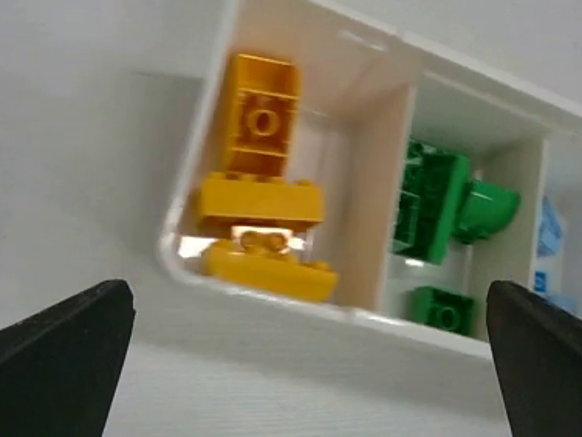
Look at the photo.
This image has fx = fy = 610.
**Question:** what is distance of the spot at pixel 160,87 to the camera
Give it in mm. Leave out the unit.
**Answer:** 344

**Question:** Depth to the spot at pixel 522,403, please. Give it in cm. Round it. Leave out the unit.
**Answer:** 12

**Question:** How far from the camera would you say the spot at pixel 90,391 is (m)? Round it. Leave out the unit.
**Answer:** 0.13

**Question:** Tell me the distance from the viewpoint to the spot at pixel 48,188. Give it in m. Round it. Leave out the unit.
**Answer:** 0.31

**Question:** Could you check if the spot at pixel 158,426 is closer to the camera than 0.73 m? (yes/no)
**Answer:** yes

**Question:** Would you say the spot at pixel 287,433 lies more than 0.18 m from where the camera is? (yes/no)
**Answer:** yes

